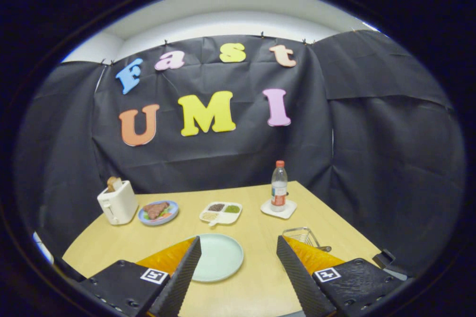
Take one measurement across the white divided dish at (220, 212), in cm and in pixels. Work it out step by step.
Actual span ≈ 17.4 cm
Edges: (199, 215), (241, 211)
Apparent span = sqrt((241 - 199)^2 + (215 - 211)^2) = 42 px
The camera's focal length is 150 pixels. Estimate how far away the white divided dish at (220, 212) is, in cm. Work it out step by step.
Distance from the camera = focal length * actual span / apparent span = 150 * 17.4 / 42 = 62.1 cm
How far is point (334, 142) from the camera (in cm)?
94.2
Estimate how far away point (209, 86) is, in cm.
82.7
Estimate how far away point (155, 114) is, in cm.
80.4
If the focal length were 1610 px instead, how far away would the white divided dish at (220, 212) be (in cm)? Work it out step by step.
Distance from the camera = focal length * actual span / apparent span = 1610 * 17.4 / 42 = 667.0 cm
